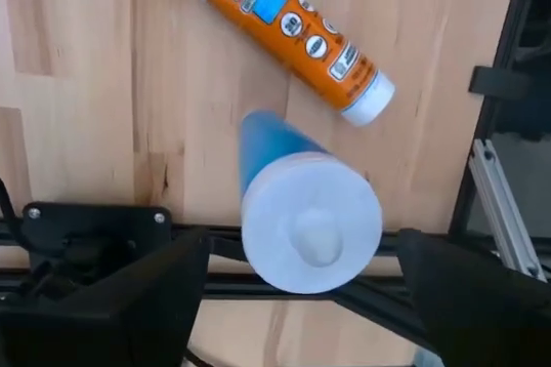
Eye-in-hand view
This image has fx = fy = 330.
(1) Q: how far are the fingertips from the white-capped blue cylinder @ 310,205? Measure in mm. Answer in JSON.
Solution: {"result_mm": 20}
